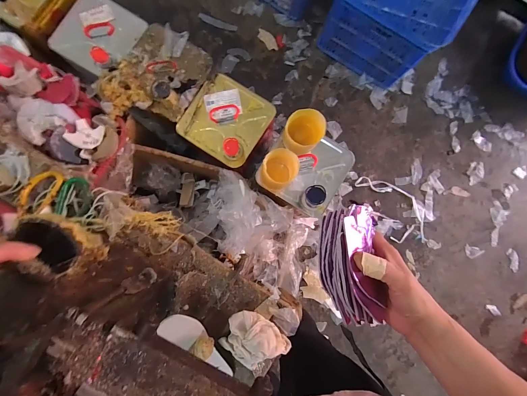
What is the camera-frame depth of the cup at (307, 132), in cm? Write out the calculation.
Edges: (304, 108), (304, 154)
True size across the view ≈ 13.1 cm
Apparent size = 154 - 108 = 46 px
Focal length ≈ 270 px
Distance = focal length · true size / apparent size = 270 · 13.1 / 46 = 76.9 cm
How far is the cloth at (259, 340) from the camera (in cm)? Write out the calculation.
Edges: (231, 315), (277, 357)
True size across the view ≈ 9.9 cm
Apparent size = √((277 - 231)² + (357 - 315)²) = 62 px
Distance = focal length · true size / apparent size = 270 · 9.9 / 62 = 43.1 cm
